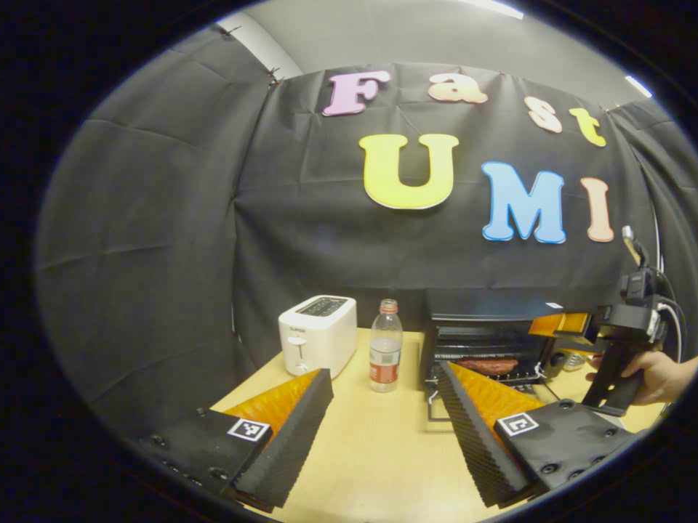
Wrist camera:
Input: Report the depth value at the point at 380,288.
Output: 79.4 cm
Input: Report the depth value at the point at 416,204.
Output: 74.4 cm
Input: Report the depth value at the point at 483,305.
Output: 44.0 cm
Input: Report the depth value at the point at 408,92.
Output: 72.0 cm
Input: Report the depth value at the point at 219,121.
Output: 66.3 cm
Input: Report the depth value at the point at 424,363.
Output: 41.4 cm
